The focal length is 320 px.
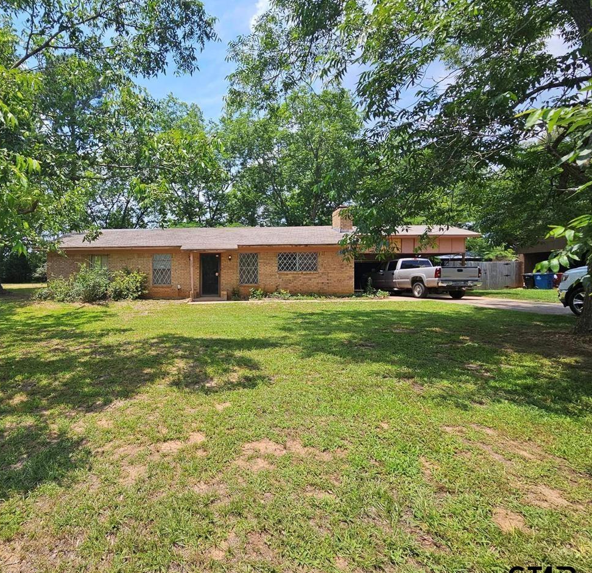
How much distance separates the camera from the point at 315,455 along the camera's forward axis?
107 inches

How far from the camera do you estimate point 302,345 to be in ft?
21.0

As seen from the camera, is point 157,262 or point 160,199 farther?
point 157,262

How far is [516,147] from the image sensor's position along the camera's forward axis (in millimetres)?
6189

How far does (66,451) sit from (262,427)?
1.69m

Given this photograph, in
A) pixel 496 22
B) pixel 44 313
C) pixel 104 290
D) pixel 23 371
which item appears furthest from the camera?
pixel 104 290

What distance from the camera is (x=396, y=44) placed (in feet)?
18.3

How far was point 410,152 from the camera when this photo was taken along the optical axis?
5.80 m

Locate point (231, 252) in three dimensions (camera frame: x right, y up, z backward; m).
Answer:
(-3.02, 1.60, -14.97)

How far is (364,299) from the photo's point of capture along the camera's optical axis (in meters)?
14.8

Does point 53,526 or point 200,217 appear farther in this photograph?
point 200,217

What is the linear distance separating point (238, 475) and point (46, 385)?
344cm

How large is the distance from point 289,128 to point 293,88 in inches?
883

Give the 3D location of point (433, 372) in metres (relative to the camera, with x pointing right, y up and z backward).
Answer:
(2.02, -1.27, -4.79)

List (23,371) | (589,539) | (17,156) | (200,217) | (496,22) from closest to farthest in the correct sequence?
(589,539) < (17,156) < (23,371) < (496,22) < (200,217)

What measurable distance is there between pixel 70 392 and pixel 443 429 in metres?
4.36

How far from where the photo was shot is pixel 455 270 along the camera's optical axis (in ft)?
46.4

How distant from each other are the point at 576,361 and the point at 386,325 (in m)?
3.92

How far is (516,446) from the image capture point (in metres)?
2.85

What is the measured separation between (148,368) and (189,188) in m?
5.05

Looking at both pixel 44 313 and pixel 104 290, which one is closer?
pixel 44 313

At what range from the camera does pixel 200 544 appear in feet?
6.09

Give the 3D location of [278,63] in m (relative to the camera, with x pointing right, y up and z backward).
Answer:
(-0.37, 4.55, -6.52)
